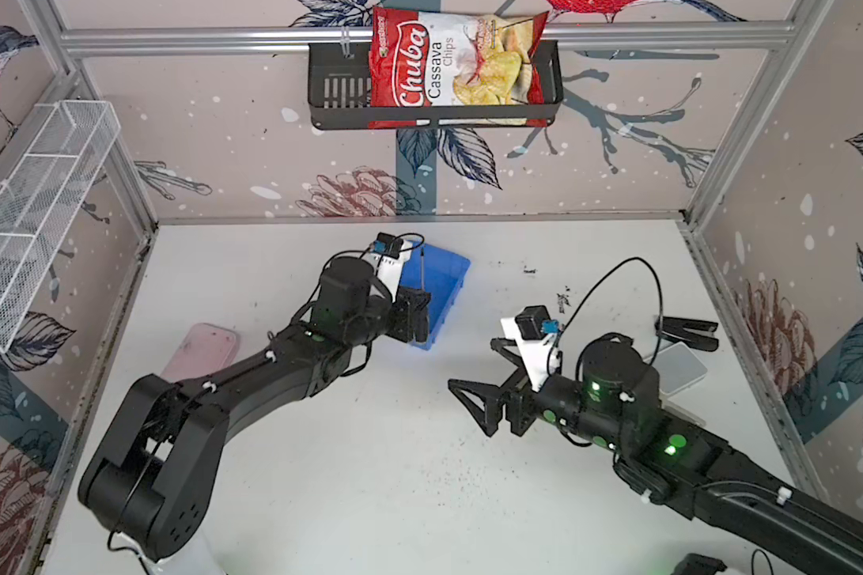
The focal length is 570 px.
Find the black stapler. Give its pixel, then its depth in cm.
(692, 333), 101.9 cm
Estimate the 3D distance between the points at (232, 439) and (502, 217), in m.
0.869
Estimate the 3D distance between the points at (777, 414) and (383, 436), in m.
0.690
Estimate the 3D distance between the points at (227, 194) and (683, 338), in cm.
93.6
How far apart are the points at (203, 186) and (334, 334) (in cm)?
64.9
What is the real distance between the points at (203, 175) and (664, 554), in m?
1.056
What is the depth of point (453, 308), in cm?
108.2
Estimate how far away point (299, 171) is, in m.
1.190
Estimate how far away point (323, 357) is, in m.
0.663
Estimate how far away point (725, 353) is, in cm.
102.5
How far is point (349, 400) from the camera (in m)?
0.966
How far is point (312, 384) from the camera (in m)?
0.648
